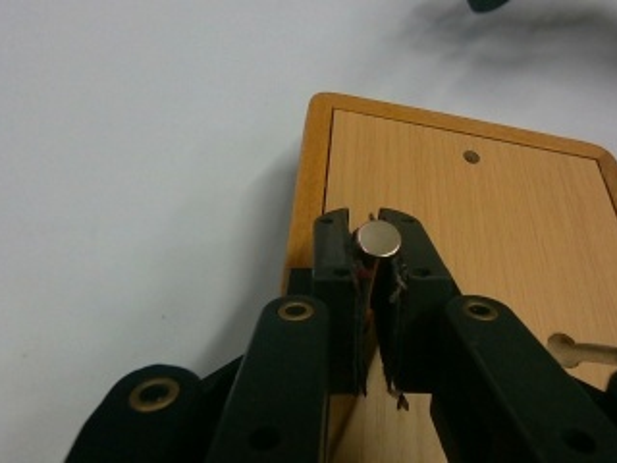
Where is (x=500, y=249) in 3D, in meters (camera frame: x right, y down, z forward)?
(0.051, 0.005, 0.108)

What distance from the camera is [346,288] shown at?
7.5cm

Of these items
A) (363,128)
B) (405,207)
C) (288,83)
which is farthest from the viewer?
(288,83)

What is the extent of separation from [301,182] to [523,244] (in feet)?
0.205

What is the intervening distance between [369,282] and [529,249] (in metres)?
0.053

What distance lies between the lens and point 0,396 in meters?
0.124

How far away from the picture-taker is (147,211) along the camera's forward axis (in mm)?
162

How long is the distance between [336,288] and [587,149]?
5.01 inches

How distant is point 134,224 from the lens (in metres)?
0.158

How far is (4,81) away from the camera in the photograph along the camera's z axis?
196 mm

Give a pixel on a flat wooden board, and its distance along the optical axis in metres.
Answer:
[494, 240], 0.111 metres

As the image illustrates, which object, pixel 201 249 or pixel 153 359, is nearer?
pixel 153 359

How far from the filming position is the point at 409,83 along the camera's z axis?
21.7cm

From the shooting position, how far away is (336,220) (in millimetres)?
93

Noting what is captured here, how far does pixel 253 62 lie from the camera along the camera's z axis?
8.53 inches

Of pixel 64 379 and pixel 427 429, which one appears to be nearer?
pixel 427 429

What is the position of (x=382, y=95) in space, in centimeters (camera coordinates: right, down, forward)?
(3.8, -6.9, 21.0)

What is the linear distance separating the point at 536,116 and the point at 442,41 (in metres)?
0.074
